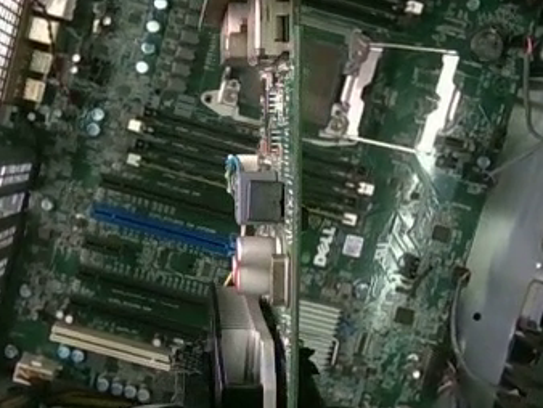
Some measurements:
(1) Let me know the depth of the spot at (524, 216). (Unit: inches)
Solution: Approximately 17.4 in.
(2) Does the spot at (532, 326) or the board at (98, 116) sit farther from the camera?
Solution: The spot at (532, 326).
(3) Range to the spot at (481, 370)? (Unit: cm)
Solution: Approximately 44.7 cm.
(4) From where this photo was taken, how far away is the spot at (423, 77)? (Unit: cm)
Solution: Approximately 41.4 cm.
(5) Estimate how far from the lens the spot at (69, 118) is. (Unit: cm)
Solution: Approximately 39.1 cm.
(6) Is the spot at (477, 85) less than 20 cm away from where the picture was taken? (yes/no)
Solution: No.
